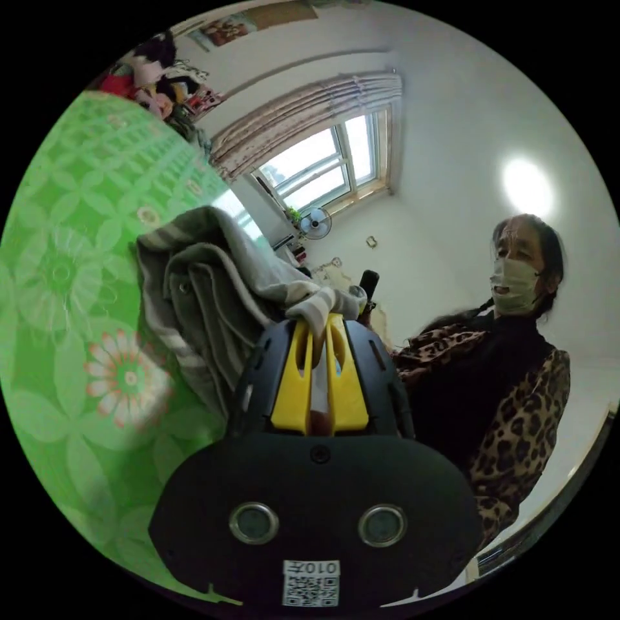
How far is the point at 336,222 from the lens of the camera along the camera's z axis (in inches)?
128.82

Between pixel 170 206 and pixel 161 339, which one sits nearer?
pixel 161 339

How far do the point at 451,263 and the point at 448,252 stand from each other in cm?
19.3

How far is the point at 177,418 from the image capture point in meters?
0.13

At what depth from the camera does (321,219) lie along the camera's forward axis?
101.18 inches

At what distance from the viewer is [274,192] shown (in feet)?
7.75

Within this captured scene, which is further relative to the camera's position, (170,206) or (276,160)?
(276,160)

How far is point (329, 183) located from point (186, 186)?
329.4 cm

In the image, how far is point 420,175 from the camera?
1999 millimetres

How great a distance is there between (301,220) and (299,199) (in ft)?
2.18

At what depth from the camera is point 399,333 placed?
287.2cm

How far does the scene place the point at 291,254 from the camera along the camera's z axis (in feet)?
11.00

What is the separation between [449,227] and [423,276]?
0.96 metres

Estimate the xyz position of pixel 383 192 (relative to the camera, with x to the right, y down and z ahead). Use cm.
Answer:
(144.7, -248.5, 300.2)

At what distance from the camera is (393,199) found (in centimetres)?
295.9

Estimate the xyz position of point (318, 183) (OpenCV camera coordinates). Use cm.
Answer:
(13.2, -234.1, 273.8)

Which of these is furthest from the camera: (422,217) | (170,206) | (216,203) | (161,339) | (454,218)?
(422,217)

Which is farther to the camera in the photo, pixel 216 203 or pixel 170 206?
pixel 216 203

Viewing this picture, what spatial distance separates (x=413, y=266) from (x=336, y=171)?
2.15m

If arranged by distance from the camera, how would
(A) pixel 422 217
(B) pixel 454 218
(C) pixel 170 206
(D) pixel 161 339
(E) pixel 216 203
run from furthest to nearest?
(A) pixel 422 217, (B) pixel 454 218, (E) pixel 216 203, (C) pixel 170 206, (D) pixel 161 339

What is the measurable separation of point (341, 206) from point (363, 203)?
1.582 ft

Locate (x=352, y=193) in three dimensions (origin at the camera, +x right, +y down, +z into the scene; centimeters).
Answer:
(79.1, -236.1, 300.6)

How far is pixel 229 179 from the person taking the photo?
1.59 m
